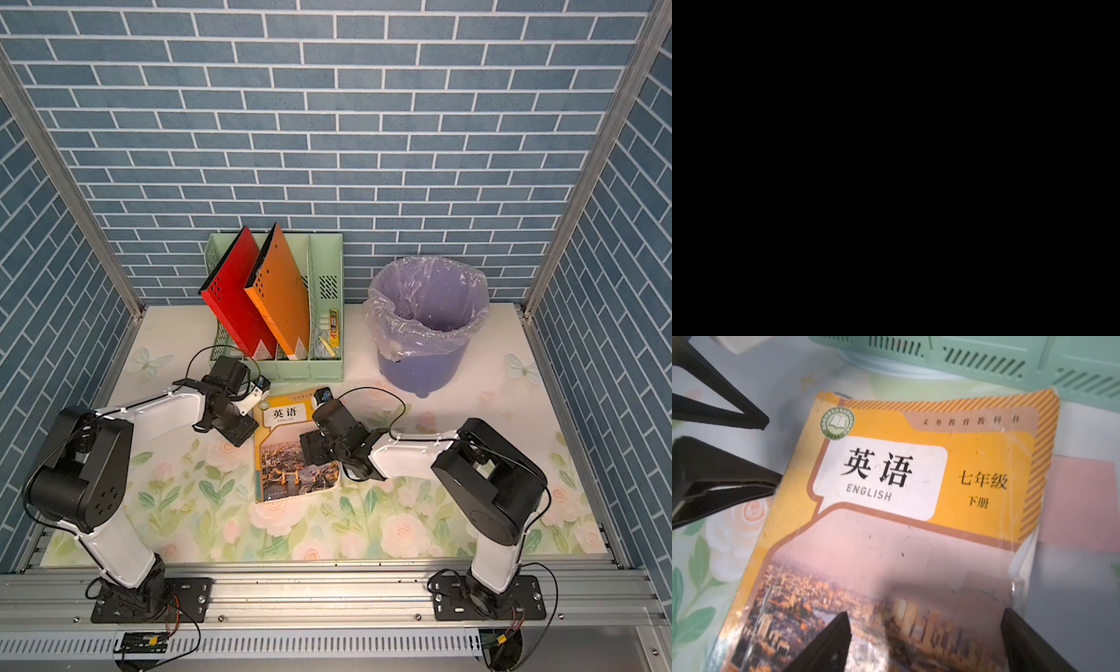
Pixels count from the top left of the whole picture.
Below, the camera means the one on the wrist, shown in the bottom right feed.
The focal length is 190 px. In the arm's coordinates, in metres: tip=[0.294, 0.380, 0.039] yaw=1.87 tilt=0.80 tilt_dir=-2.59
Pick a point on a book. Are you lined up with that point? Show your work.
Book: at (896, 525)
Where the gripper would land if lowered vertically: (925, 609)
Offset right in the image ≈ -0.018 m
Offset up in the image ≈ 0.046 m
Image right, in the arm's axes = (cos(yaw), sin(yaw)) = (cos(1.87), sin(1.87)) = (-0.295, 0.956)
Image up, in the arm's axes = (-sin(yaw), cos(yaw)) = (-0.956, -0.295)
Move = offset right × image right + offset up × image up = -0.018 × (-0.295, 0.956) + 0.046 × (-0.956, -0.295) = (-0.039, -0.031) m
Goal = tip + move = (0.294, 0.380) + (-0.039, -0.031) = (0.255, 0.349) m
Length of the move = √((-0.039)² + (-0.031)²) = 0.050 m
Lined up (within 0.02 m)? 0.050 ≥ 0.02, so no
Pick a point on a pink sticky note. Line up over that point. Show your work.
Pink sticky note: at (1079, 504)
Where the gripper would land if lowered vertically: (925, 609)
Offset right in the image ≈ 0.091 m
Offset up in the image ≈ 0.056 m
Image right, in the arm's axes = (cos(yaw), sin(yaw)) = (cos(1.87), sin(1.87)) = (-0.295, 0.956)
Image up, in the arm's axes = (-sin(yaw), cos(yaw)) = (-0.956, -0.295)
Move = offset right × image right + offset up × image up = 0.091 × (-0.295, 0.956) + 0.056 × (-0.956, -0.295) = (-0.080, 0.070) m
Goal = tip + move = (0.294, 0.380) + (-0.080, 0.070) = (0.214, 0.450) m
Length of the move = √((-0.080)² + 0.070²) = 0.106 m
Already lined up (within 0.02 m)? 0.106 ≥ 0.02, so no
